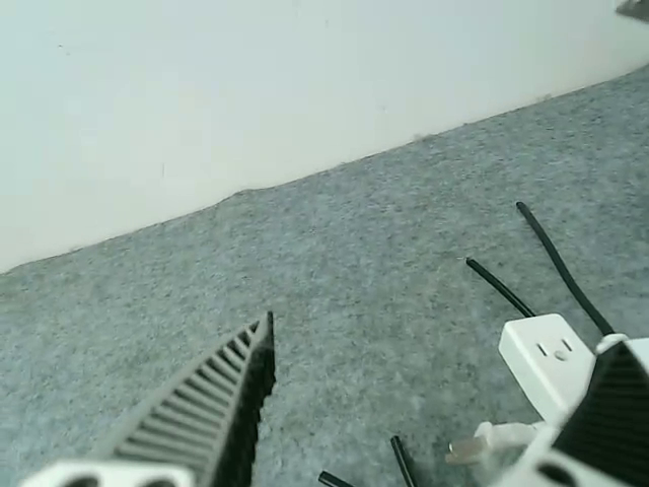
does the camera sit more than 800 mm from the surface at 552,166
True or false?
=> false
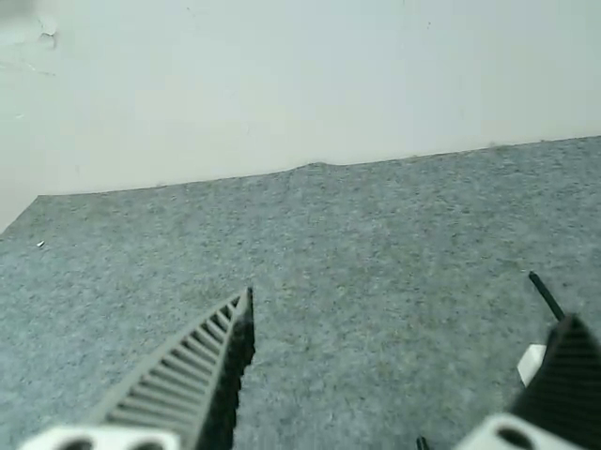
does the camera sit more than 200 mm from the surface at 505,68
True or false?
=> true
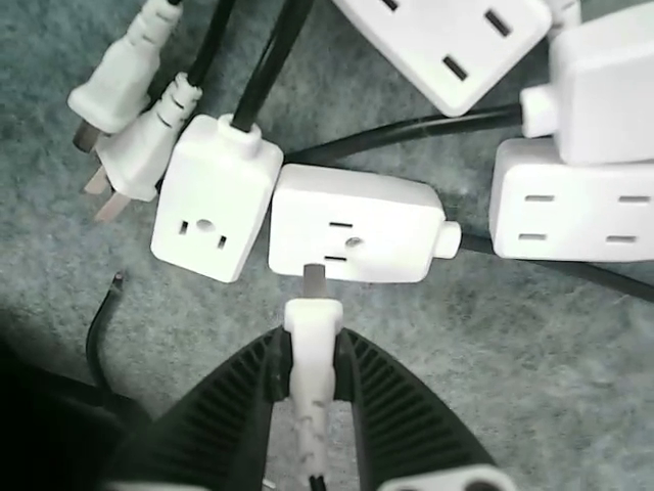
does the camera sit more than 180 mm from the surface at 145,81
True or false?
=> false
